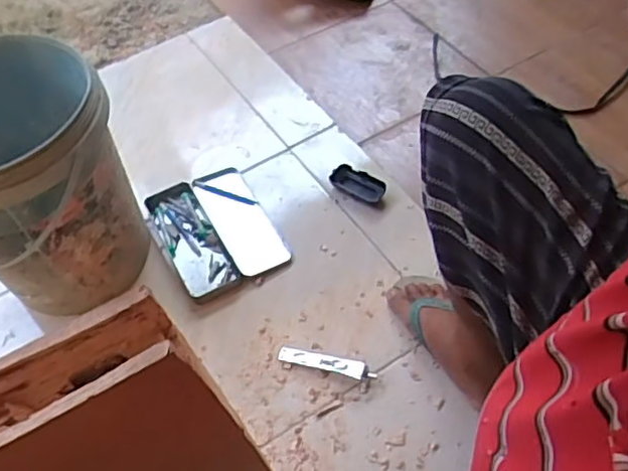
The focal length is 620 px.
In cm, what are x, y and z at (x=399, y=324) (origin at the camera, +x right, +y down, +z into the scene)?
(14.0, 14.6, 101.9)

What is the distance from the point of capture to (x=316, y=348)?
1003mm

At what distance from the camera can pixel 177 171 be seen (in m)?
1.26

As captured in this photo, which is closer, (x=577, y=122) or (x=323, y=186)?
(x=323, y=186)

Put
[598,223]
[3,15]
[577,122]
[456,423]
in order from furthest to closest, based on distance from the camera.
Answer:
[3,15] > [577,122] > [456,423] > [598,223]

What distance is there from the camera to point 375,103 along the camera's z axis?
1.41 metres

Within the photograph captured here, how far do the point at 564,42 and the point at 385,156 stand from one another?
593 mm

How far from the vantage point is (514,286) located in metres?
0.60

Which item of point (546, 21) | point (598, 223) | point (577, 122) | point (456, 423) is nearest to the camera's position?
point (598, 223)

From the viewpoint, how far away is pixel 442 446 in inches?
35.52

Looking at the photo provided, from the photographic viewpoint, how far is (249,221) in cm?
116.3

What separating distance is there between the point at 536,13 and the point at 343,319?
935 mm

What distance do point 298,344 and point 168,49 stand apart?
0.87 m

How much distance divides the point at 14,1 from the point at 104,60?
1.299ft

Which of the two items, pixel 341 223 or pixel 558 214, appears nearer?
pixel 558 214

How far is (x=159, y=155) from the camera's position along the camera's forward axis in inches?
50.56

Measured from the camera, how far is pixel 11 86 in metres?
0.96

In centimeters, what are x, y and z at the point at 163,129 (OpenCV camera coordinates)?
(-32.4, -22.9, 133.9)

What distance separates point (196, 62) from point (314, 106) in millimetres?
331

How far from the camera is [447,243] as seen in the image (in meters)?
0.65

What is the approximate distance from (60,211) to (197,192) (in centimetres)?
35.3

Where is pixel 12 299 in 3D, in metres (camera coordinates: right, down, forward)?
(-0.532, 0.113, 1.097)
